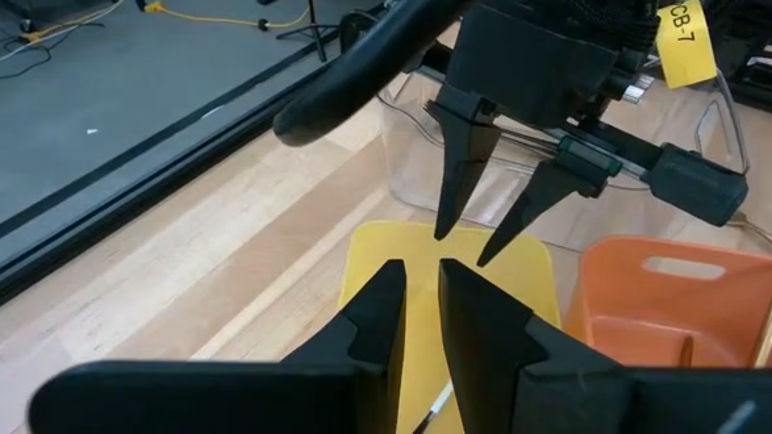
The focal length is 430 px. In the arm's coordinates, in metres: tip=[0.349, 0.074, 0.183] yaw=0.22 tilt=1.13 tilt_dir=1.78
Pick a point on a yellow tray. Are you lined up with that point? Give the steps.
Yellow tray: at (386, 241)
Where the gripper would land, going straight down: below the picture
Error right in the picture ≈ -0.003 m
Error up in the picture ≈ 0.123 m
Picture right, in the arm's axes = (cos(yaw), sin(yaw)) = (cos(0.22), sin(0.22)) = (0.976, 0.218)
Picture up, in the arm's axes = (-sin(yaw), cos(yaw)) = (-0.218, 0.976)
Move = error right × picture right + error up × picture up = -0.003 × (0.976, 0.218) + 0.123 × (-0.218, 0.976) = (-0.030, 0.119) m
Target = tip + move = (0.349, 0.074) + (-0.030, 0.119) = (0.319, 0.193) m
Distance to move = √((-0.030)² + 0.119²) = 0.123 m
Lined up (within 0.02 m)? 0.123 ≥ 0.02, so no
